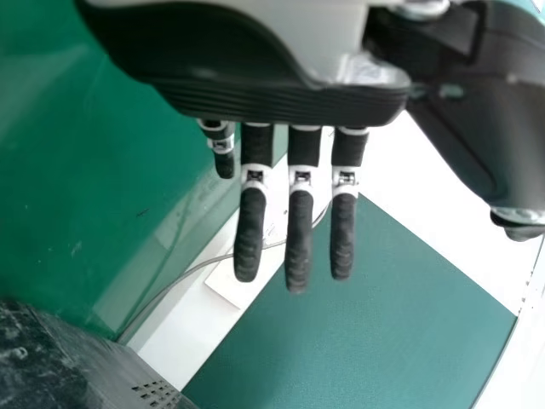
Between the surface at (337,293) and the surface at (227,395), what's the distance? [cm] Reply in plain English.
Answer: The distance separating the surface at (337,293) and the surface at (227,395) is roughly 20.7cm.
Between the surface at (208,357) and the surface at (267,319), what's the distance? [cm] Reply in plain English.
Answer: The distance separating the surface at (208,357) and the surface at (267,319) is roughly 9.6cm.
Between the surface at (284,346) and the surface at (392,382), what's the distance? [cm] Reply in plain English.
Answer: The distance separating the surface at (284,346) and the surface at (392,382) is roughly 16.8cm.
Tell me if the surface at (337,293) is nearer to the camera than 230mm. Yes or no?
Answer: no
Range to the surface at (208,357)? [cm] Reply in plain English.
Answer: Along the camera's viewing axis, the surface at (208,357) is 40.7cm out.
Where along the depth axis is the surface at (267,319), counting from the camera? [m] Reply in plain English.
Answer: From the lens, the surface at (267,319) is about 0.434m away.
